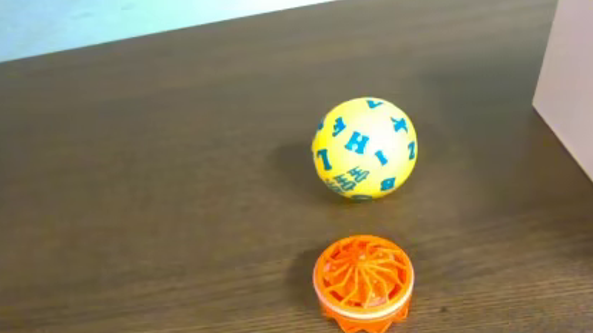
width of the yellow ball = 2.5 in
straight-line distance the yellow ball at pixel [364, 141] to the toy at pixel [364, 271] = 3.0 in
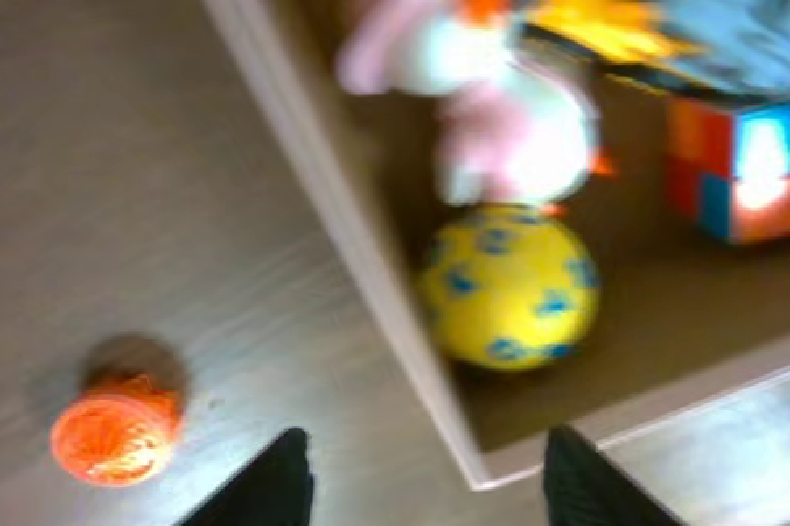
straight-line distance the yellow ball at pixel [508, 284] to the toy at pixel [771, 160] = 4.2 in
